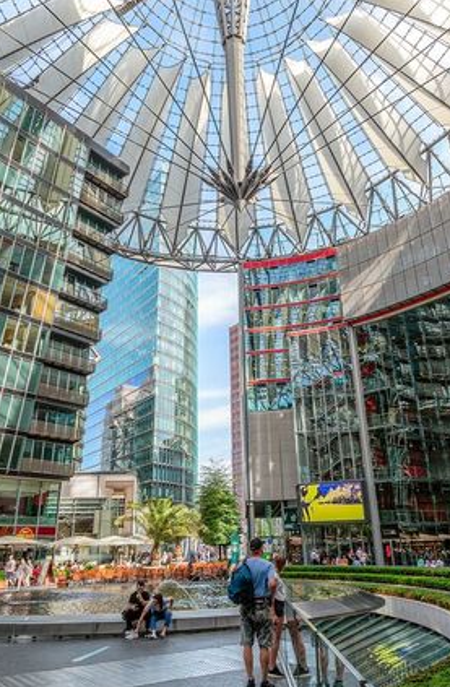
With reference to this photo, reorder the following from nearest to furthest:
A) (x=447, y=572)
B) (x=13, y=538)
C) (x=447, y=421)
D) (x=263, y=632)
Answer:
(x=263, y=632)
(x=447, y=572)
(x=13, y=538)
(x=447, y=421)

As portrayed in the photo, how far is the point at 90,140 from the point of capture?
1887 inches

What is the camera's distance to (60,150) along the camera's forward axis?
151 feet

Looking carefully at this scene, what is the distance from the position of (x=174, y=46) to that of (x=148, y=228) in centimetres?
1658

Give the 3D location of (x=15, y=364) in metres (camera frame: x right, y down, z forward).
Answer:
(-14.80, 1.33, 42.23)

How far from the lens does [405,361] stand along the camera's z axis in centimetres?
4754

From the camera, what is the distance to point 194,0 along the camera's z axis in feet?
126

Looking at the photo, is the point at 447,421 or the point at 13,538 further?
the point at 447,421

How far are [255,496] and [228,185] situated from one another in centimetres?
2654

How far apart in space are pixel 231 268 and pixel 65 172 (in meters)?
16.1

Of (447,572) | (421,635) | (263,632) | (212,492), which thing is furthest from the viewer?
(212,492)

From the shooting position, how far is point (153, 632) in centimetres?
1361

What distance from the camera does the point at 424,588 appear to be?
21.7 m

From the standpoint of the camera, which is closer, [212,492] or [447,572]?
[447,572]

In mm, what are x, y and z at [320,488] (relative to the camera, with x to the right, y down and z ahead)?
(6507, 9621, 42001)

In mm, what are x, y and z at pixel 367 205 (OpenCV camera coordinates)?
(11343, -11074, 46305)

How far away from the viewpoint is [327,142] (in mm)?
40041

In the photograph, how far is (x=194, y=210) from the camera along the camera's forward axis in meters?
47.0

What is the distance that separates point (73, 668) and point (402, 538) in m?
37.4

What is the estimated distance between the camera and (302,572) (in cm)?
3444

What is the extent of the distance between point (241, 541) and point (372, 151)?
32.3 meters

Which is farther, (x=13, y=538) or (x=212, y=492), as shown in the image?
(x=212, y=492)

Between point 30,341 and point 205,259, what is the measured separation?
53.7 feet
